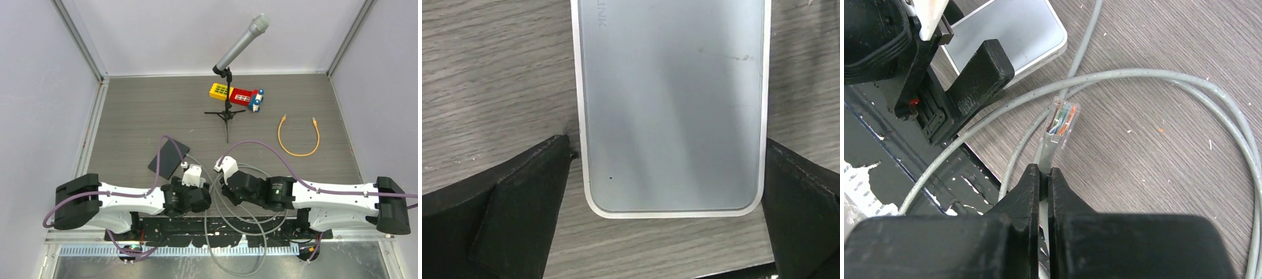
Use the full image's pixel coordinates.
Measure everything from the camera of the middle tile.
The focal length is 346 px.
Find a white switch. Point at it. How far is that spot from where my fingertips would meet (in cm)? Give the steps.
Where the fingertips would meet: pixel (660, 147), depth ≈ 14.9 cm
White switch: pixel (671, 72), depth ≈ 12.0 cm
Forward = object depth − fingertip depth = 12.0 − 14.9 = -2.9 cm
Right of the fingertips ≈ 0.4 cm
Down from the fingertips ≈ -2.9 cm
Total distance = √(forward² + right² + down²) = √((-2.9)² + 0.4² + (-2.9)²) = 4.1 cm
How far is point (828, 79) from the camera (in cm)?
14.6
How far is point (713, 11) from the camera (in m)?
0.115
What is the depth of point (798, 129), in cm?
15.1
